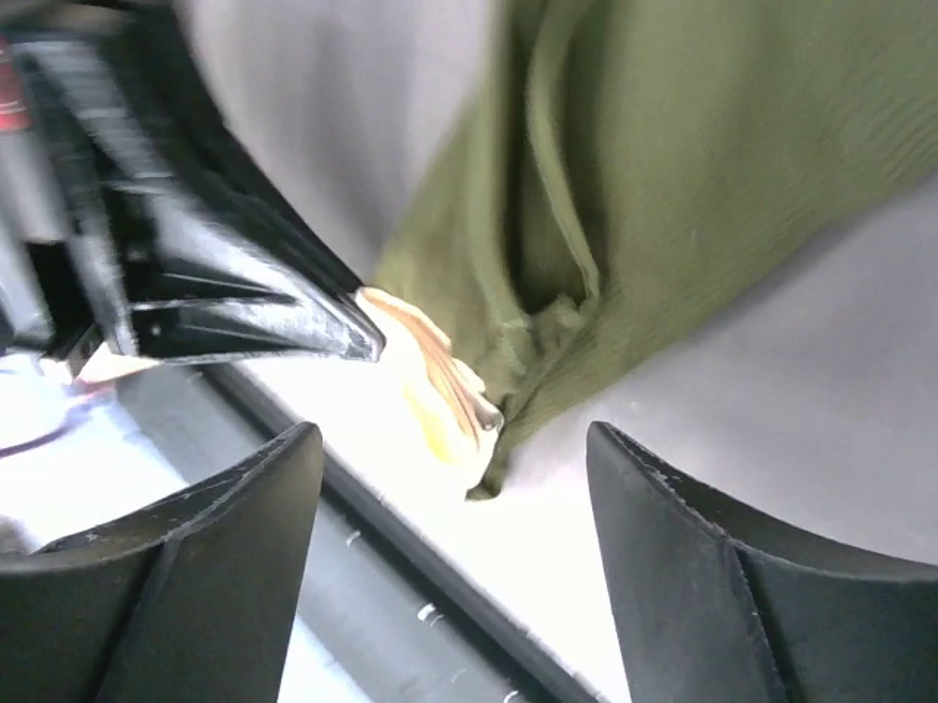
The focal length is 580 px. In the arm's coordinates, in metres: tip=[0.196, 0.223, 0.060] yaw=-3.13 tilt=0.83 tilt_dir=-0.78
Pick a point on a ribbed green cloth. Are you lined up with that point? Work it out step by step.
Ribbed green cloth: pixel (650, 150)
Going straight down, the gripper lands at: (525, 394)
Offset right in the image ~ 0.028 m
Offset up in the image ~ 0.071 m
Image right, in the arm's axes = (cos(yaw), sin(yaw)) = (cos(-3.13), sin(-3.13)) = (-1.000, -0.012)
Image up, in the arm's axes = (-sin(yaw), cos(yaw)) = (0.012, -1.000)
Move = offset right * image right + offset up * image up = 0.028 * (-1.000, -0.012) + 0.071 * (0.012, -1.000) = (-0.027, -0.071) m
Target = tip + move = (0.196, 0.223) + (-0.027, -0.071) = (0.169, 0.152) m
Length of the move = sqrt((-0.027)**2 + (-0.071)**2) = 0.076 m
Lined up (within 0.02 m)? 0.076 >= 0.02, so no
